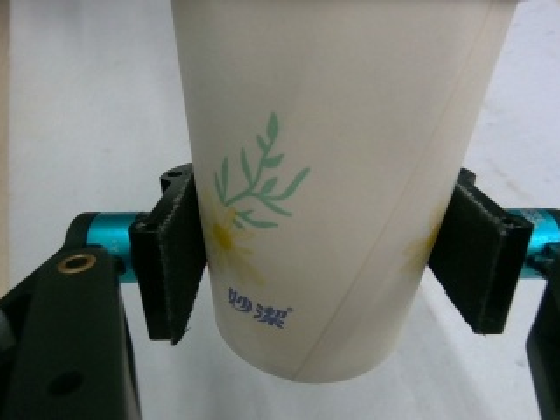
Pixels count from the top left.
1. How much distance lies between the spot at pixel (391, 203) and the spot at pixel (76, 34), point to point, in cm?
26.2
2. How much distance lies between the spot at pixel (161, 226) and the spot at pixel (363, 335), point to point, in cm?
5.1
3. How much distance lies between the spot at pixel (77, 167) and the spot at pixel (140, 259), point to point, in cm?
13.8
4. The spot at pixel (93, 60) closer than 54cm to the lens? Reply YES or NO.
YES
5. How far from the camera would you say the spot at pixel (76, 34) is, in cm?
24.8
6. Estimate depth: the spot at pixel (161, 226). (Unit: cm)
7.4
